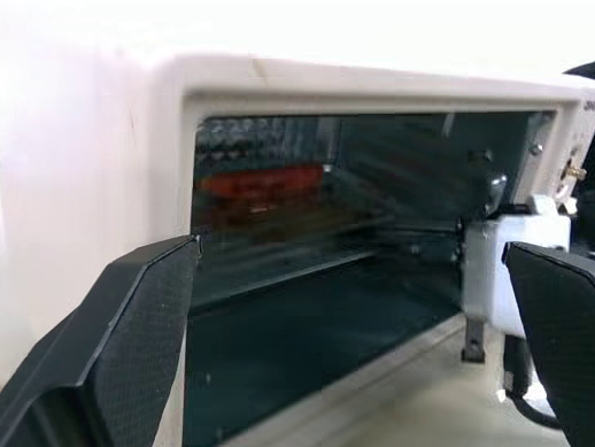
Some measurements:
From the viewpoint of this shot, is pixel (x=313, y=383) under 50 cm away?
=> Yes
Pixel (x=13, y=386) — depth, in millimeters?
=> 60 mm
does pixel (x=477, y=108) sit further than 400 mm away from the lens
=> No
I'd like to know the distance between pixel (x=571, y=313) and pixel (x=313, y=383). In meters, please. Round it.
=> 0.21 m
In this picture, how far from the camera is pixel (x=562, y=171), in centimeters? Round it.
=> 30 cm
